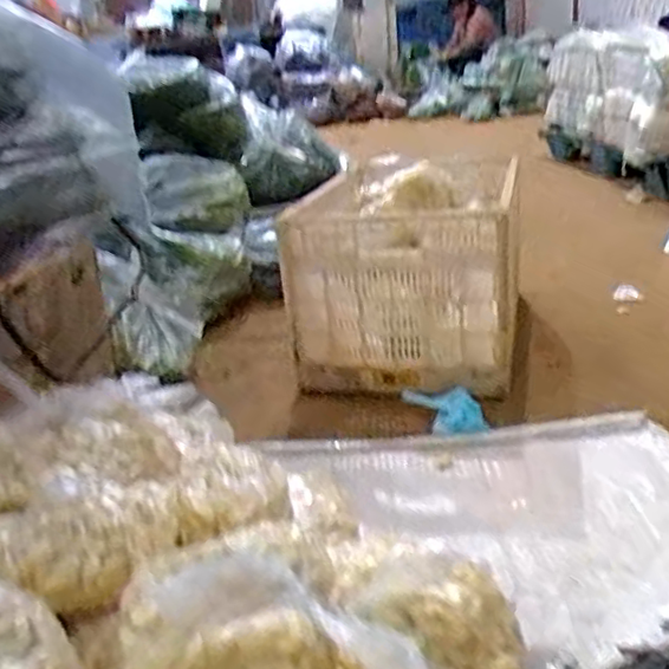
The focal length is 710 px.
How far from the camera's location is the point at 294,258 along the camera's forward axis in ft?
3.793

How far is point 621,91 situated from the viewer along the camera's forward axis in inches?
93.51

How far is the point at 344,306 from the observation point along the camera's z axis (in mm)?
1175

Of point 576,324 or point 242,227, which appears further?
point 576,324

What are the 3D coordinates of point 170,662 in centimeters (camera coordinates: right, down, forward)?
(-10.8, 21.6, 46.5)

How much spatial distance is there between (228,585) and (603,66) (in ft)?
8.424

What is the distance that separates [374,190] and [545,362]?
0.510m

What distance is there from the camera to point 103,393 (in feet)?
2.346

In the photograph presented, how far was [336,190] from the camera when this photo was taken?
1448mm

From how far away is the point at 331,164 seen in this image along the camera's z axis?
6.865 feet

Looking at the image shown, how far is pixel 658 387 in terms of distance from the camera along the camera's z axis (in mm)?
1451

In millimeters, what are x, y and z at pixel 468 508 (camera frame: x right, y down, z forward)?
(163, 212, 860)

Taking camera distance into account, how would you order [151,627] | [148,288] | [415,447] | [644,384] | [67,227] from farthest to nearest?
[644,384], [148,288], [415,447], [67,227], [151,627]

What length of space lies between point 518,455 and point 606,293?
166.9 centimetres

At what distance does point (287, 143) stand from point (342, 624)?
171.9cm

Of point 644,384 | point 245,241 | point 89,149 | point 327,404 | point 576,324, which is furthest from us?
point 576,324

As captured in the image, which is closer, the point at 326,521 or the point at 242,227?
the point at 326,521

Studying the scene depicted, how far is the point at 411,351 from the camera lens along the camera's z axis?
3.812 ft

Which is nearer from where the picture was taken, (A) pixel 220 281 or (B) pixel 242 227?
(A) pixel 220 281

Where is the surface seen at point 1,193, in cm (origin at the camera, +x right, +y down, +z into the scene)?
(-31.6, -13.4, 67.1)

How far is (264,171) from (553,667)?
1.569 meters

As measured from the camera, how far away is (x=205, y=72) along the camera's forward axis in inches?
78.83

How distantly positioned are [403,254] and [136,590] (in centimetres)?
73.1
